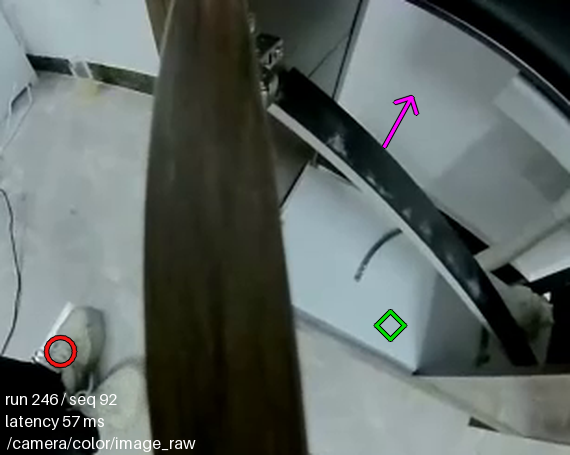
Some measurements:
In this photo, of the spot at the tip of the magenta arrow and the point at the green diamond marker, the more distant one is the spot at the tip of the magenta arrow.
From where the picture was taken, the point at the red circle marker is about 0.48 meters away.
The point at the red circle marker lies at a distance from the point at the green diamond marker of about 0.72 meters.
